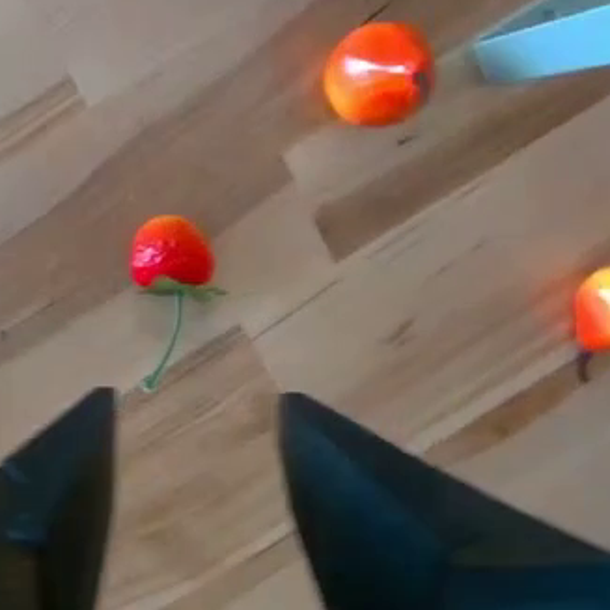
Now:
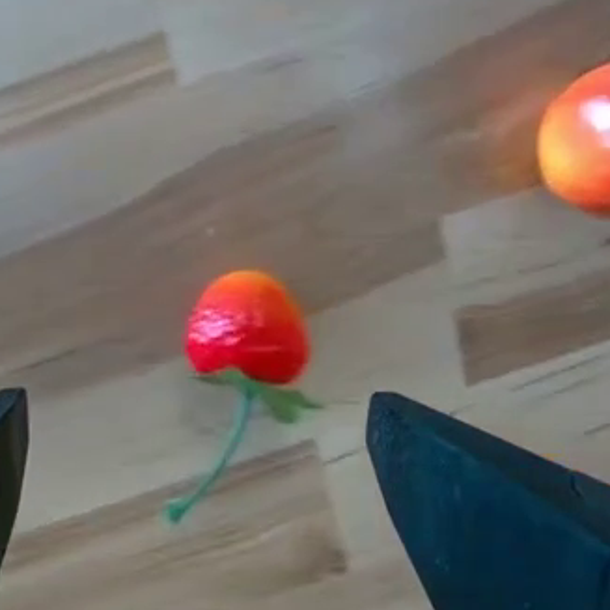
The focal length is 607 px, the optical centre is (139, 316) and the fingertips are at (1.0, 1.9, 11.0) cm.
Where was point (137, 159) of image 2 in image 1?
[73, 160]
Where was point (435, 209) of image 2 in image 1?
[277, 148]
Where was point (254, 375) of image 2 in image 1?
[180, 280]
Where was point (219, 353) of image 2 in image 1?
[152, 270]
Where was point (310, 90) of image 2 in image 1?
[175, 89]
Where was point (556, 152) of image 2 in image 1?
[336, 94]
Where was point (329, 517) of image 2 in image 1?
[267, 379]
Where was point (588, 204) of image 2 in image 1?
[364, 122]
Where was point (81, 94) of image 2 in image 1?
[29, 126]
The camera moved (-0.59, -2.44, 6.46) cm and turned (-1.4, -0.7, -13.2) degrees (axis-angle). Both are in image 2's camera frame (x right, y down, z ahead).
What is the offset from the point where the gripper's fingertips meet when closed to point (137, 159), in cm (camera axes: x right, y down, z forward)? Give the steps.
Same point in image 1: (73, 160)
Lens distortion: small
Without the rotation = (73, 160) rotated by (1.4, 0.7, 13.2) degrees = (119, 134)
Shift in y = 134 - 159 = -25 px
Pixels from centre = 134 - 316 = -182 px
Depth = (focal length * move down - pixels from centre * move ahead) / shift = (607 * (-2.44) - (-182) * 6.46) / (-25) = (-1481.08 - (-1175.72)) / (-25) = -305.36 / (-25) = 12.2 cm
Right of the camera = (x - centre x) * depth / focal length = (137 - 139) * 12.2 / 607 = 0.0 cm
Down from the camera = (y - centre y) * depth / focal length = (159 - 316) * 12.2 / 607 = -3.2 cm
Offset = (right, down, depth) - fingertips = (0.0, -3.2, 12.2) - (1.0, 1.9, 11.0) = (-1.0, -5.1, 1.2) cm
Between the fingers? no
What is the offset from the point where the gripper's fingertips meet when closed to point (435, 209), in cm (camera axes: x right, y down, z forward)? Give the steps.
Same point in image 1: (277, 148)
Lens distortion: small
Without the rotation = (277, 148) rotated by (1.4, 0.7, 13.2) degrees = (322, 169)
Shift in x = 322 - 435 = -113 px
Pixels from centre = 322 - 139 = 183 px
Depth = (focal length * move right - pixels from centre * move ahead) / shift = (607 * (-0.59) - 183 * 6.46) / (-113) = (-358.13 - 1182.18) / (-113) = -1540.31 / (-113) = 13.6 cm
Right of the camera = (x - centre x) * depth / focal length = (435 - 139) * 13.6 / 607 = 6.6 cm
Down from the camera = (y - centre y) * depth / focal length = (209 - 316) * 13.6 / 607 = -2.4 cm
Offset = (right, down, depth) - fingertips = (6.6, -2.4, 13.6) - (1.0, 1.9, 11.0) = (5.6, -4.3, 2.6) cm
Between the fingers? no
